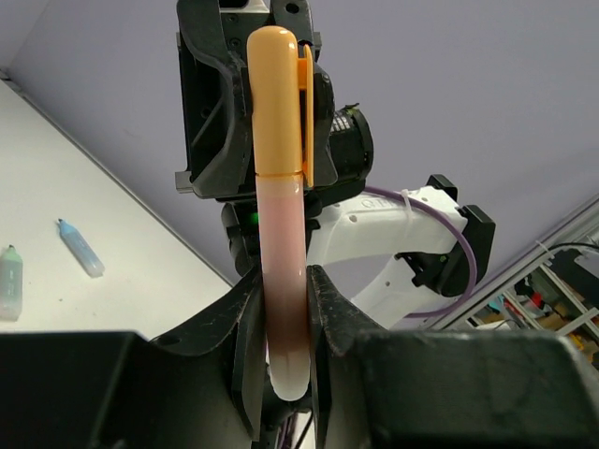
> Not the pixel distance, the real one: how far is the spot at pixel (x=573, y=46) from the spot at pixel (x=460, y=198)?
approx. 315 mm
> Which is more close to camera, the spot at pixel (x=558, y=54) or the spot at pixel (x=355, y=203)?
the spot at pixel (x=355, y=203)
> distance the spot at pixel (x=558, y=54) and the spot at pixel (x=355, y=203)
approx. 570 mm
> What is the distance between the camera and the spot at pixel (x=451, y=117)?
approx. 686 mm
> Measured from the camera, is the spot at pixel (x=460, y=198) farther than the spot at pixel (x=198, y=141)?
yep
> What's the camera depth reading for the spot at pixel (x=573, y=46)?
approx. 630 mm
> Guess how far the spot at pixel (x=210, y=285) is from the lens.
approx. 726 mm
